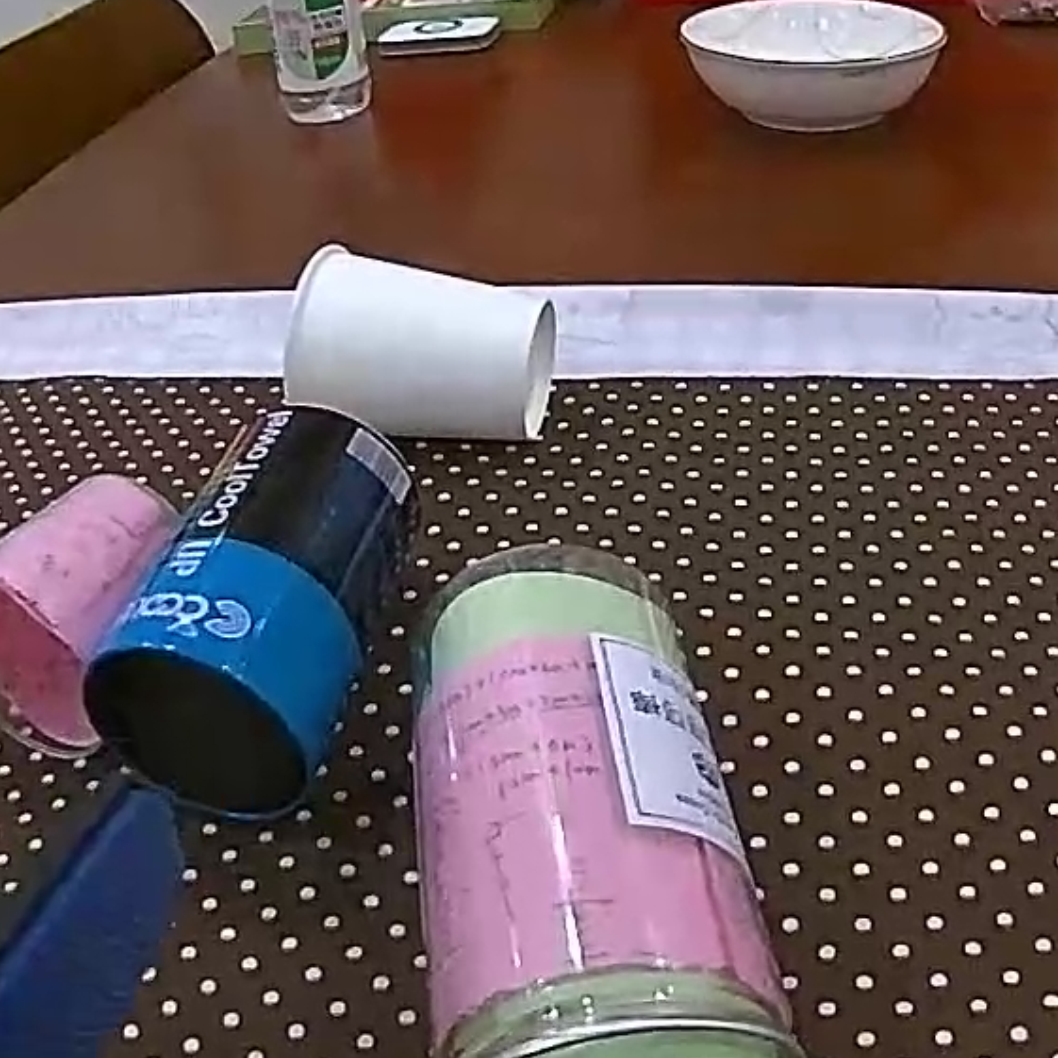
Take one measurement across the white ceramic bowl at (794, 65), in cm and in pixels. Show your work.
True span ≈ 14.7 cm
Opposite edges: (694, 65), (932, 65)
Span in pixels = 932 − 694 = 238 px
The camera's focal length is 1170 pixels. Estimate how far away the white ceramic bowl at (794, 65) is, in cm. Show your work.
Depth = focal length × true span ÷ span in pixels = 1170 × 14.7 ÷ 238 = 72.3 cm
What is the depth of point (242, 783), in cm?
28.6
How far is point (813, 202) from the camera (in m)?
0.612
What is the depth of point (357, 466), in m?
0.333
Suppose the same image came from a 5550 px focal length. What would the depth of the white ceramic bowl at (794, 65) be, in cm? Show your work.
Depth = focal length × true span ÷ span in pixels = 5550 × 14.7 ÷ 238 = 342.8 cm
